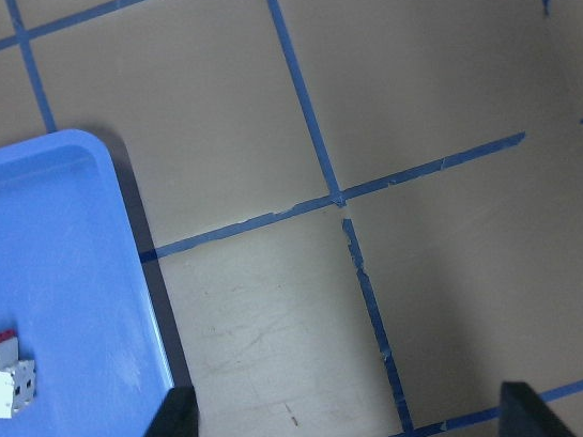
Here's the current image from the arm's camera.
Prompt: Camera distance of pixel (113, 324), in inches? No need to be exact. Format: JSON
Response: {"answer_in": 19}

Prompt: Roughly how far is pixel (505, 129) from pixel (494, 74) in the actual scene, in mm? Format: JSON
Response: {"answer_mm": 53}

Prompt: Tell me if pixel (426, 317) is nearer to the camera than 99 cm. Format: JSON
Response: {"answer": true}

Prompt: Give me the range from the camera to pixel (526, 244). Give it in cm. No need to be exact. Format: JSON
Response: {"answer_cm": 46}

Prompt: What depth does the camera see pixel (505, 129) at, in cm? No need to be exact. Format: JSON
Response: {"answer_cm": 46}

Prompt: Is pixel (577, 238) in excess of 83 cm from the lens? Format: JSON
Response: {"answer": false}

